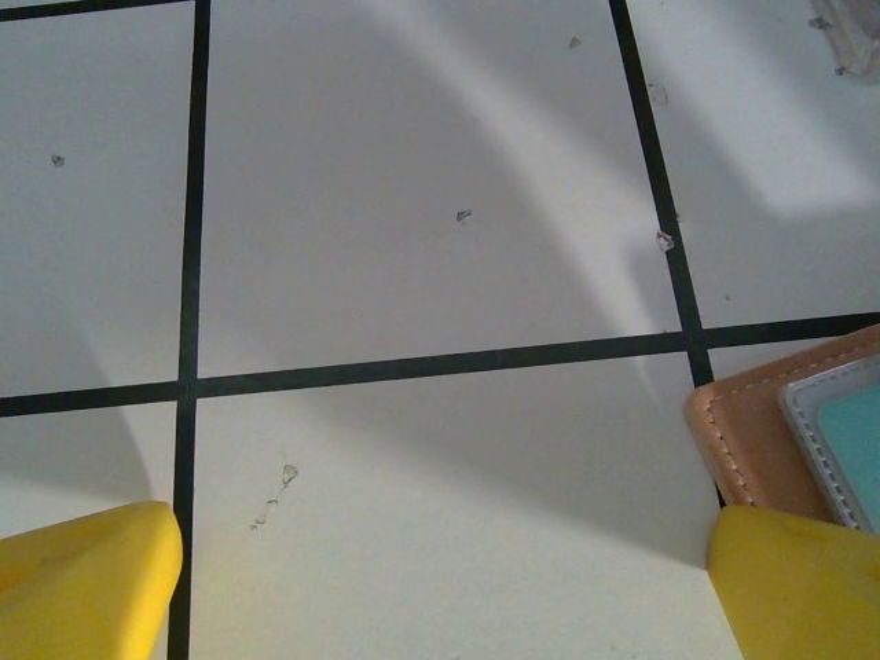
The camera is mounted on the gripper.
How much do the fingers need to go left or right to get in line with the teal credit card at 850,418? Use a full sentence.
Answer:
To be in line with the teal credit card at 850,418, the fingertips should slide 0.069m right.
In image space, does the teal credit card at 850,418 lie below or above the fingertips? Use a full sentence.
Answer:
The teal credit card at 850,418 appears above the fingertips in the 2D image.
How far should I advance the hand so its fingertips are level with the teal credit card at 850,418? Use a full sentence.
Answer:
Projected onto the approach axis, the distance from the fingertips to the teal credit card at 850,418 comes to 0.008m.
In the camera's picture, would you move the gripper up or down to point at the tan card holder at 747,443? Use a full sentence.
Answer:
For the jaws to point directly at the tan card holder, the camera frame direction is up.
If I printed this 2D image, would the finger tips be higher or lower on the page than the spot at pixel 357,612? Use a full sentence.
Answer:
In the 2D image, the finger tips appear higher than the spot at pixel 357,612.
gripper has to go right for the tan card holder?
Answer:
Yes.
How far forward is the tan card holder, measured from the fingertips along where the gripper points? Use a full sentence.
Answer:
The approach-axis offset between the TCP and the tan card holder is 0.010m.
